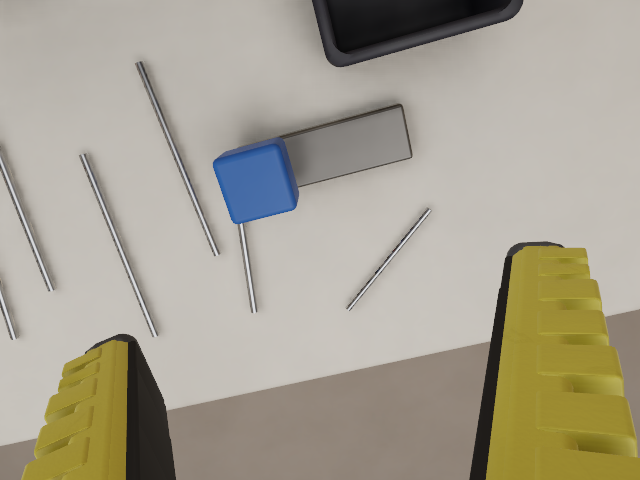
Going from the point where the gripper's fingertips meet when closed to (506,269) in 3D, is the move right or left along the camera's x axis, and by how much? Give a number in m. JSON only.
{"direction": "right", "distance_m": 0.046}

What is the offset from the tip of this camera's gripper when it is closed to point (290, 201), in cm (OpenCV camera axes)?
(-2.2, -5.5, 19.1)

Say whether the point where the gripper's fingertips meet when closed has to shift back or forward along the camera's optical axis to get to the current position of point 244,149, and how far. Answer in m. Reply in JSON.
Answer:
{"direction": "forward", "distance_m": 0.191}

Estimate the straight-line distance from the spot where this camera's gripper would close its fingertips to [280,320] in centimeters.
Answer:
31.5

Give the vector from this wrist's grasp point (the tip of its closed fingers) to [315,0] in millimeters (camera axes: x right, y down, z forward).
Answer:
(-4, -167, 133)

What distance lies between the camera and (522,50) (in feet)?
1.183

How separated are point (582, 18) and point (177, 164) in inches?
13.30

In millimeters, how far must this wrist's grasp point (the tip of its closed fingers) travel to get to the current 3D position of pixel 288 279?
295

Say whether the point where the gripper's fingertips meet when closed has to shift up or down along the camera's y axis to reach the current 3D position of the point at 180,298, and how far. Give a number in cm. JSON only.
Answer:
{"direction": "down", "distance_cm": 2.8}

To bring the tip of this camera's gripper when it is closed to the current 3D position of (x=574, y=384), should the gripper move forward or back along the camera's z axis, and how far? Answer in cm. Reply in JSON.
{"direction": "back", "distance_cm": 6.2}

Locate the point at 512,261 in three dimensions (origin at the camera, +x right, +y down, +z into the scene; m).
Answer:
(0.050, 0.006, 0.121)

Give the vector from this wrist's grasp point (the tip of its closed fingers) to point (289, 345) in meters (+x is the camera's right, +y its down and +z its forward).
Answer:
(-0.031, 0.076, 0.318)

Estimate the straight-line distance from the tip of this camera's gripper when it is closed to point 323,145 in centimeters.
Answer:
25.8

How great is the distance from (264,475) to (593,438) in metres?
1.609

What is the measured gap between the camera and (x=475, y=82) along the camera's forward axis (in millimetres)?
369

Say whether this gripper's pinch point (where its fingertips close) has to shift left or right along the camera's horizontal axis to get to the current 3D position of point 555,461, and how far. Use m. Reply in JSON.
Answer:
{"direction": "right", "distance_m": 0.030}

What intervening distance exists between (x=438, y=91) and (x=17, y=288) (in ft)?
1.381

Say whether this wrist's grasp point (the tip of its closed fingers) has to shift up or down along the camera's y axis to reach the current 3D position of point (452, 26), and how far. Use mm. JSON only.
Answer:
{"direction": "up", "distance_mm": 153}

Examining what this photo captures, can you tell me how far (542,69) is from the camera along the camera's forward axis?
36.5 centimetres

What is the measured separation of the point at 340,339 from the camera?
1.484 feet
